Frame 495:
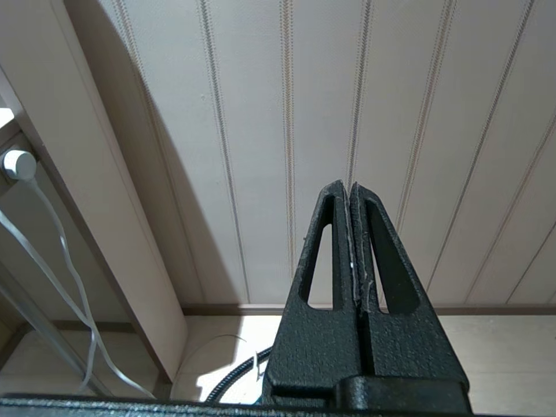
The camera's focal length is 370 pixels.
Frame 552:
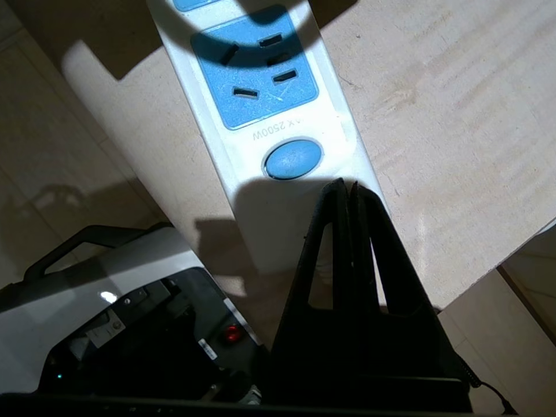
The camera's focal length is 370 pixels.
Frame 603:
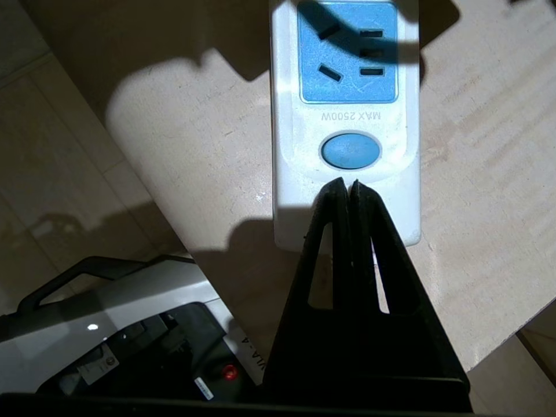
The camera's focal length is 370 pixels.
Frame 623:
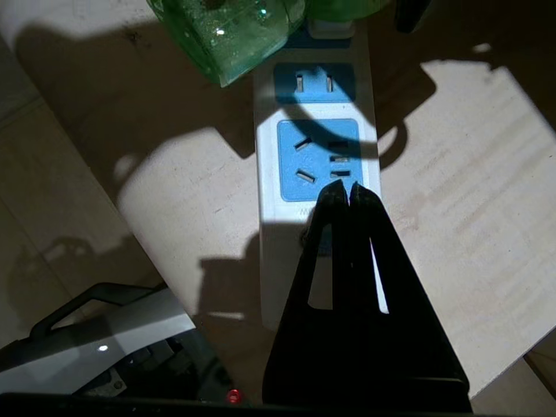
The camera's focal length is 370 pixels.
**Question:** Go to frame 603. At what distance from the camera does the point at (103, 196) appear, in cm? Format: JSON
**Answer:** {"result_cm": 88}

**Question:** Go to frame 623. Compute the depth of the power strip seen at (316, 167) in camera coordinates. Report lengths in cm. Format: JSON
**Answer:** {"result_cm": 14}

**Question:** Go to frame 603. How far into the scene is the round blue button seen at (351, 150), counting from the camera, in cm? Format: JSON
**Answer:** {"result_cm": 13}

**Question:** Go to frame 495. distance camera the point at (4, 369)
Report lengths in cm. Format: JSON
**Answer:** {"result_cm": 106}

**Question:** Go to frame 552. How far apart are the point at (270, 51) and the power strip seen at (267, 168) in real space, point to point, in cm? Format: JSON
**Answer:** {"result_cm": 4}

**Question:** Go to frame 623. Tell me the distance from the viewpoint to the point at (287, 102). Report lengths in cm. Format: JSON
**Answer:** {"result_cm": 15}

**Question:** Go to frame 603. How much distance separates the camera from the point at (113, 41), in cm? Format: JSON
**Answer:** {"result_cm": 17}

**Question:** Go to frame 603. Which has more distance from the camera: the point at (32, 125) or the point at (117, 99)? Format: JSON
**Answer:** {"result": "point at (32, 125)"}

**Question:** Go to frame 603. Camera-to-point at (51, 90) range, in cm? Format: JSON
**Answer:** {"result_cm": 90}

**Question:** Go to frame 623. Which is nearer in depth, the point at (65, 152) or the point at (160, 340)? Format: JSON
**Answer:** {"result": "point at (160, 340)"}

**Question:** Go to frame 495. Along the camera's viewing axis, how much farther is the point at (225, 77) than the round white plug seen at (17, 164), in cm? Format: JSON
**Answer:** {"result_cm": 18}

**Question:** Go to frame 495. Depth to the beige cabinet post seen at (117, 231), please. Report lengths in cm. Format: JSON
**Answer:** {"result_cm": 69}

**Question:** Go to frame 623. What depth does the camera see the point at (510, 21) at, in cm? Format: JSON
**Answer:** {"result_cm": 20}

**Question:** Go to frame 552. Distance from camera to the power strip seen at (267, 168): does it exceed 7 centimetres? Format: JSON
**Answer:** {"result": true}

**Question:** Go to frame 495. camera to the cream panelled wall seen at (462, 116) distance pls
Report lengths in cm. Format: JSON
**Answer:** {"result_cm": 63}

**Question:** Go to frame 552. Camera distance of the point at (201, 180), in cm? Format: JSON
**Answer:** {"result_cm": 16}

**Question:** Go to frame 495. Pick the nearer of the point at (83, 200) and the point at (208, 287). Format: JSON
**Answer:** {"result": "point at (83, 200)"}

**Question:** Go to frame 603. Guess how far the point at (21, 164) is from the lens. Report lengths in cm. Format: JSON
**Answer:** {"result_cm": 89}

